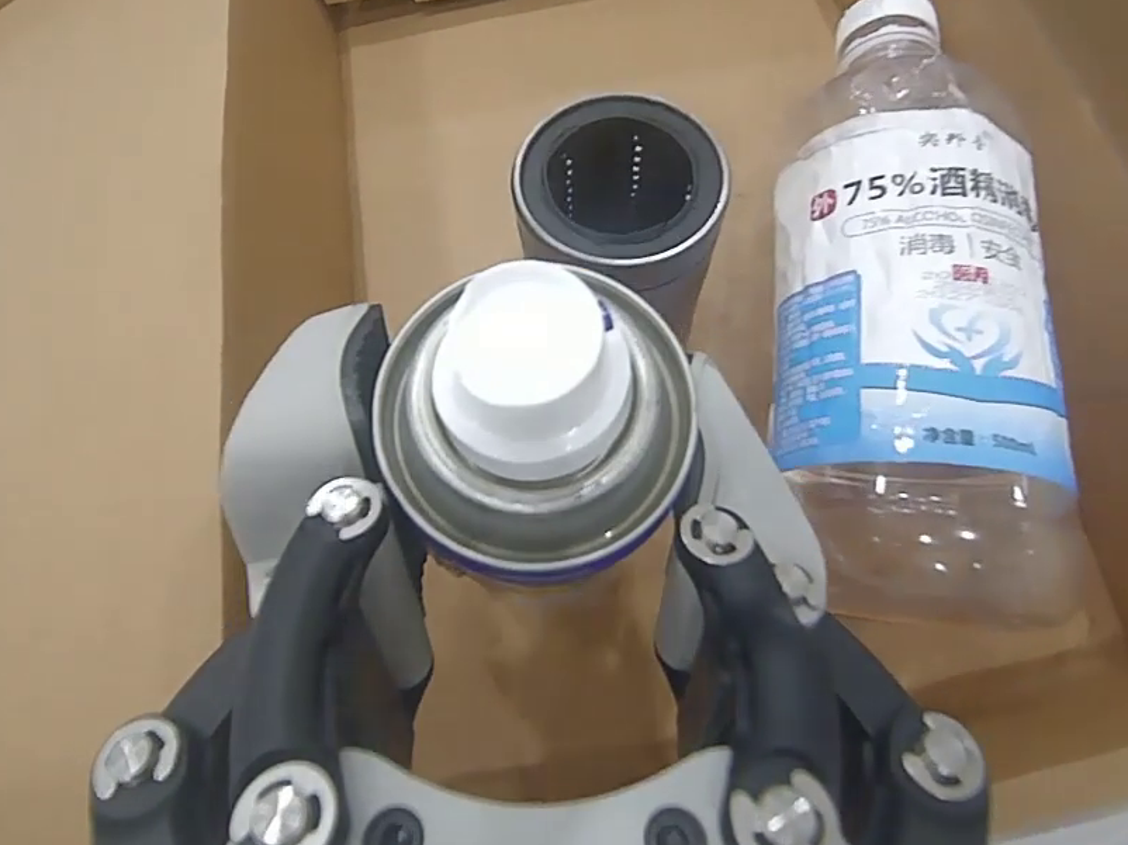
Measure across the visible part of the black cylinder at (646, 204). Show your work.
True span ≈ 5.1 cm
Edge pixels: (526, 140), (713, 241)
Span in the image = √((713 - 526)² + (241 - 140)²) = 213 px
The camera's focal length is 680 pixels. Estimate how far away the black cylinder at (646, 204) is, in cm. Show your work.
Distance from the camera = focal length · true span / span in the image = 680 · 5.1 / 213 = 16.3 cm
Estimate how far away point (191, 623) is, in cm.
13.1
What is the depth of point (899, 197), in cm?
15.5
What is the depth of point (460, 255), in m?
0.233
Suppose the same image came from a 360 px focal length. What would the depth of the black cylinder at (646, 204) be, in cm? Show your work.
Distance from the camera = focal length · true span / span in the image = 360 · 5.1 / 213 = 8.6 cm
